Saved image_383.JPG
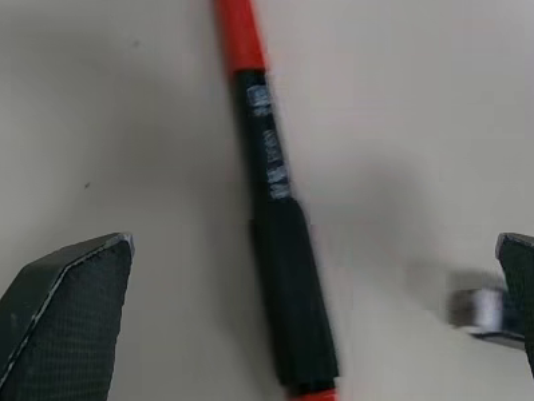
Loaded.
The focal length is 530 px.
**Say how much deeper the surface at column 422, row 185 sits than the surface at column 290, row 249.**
2.5 centimeters

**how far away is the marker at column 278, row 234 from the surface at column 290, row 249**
0.5 centimeters

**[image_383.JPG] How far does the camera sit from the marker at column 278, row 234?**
13.0 centimeters

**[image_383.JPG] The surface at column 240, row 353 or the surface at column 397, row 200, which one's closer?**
The surface at column 240, row 353

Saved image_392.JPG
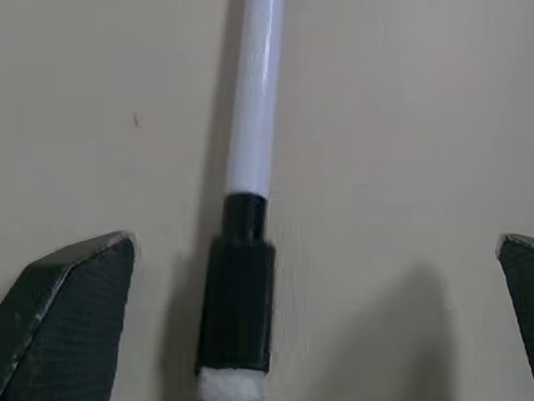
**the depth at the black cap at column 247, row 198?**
10.4 centimeters

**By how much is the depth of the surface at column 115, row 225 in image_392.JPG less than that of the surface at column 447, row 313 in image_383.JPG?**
3.8 centimeters

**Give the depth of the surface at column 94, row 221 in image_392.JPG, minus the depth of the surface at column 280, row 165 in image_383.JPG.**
-3.4 centimeters

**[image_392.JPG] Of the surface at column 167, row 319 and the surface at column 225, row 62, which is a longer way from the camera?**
The surface at column 225, row 62

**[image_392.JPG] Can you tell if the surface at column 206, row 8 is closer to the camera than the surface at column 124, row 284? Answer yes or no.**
No

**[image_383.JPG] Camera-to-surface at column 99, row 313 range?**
8.5 centimeters

